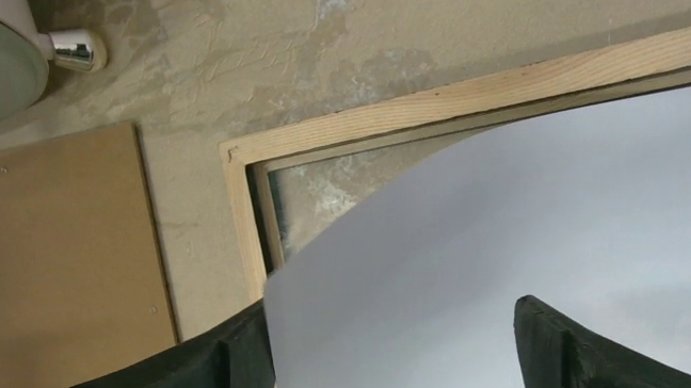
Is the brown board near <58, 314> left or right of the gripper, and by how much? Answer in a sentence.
I need to move sideways to line up with the brown board near <58, 314>, and the move is 0.25 m left.
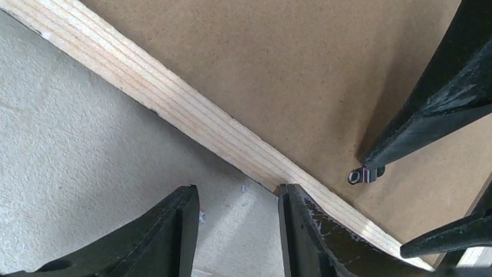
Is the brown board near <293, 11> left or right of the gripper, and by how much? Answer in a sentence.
I need to move sideways to line up with the brown board near <293, 11>, and the move is 0.02 m right.
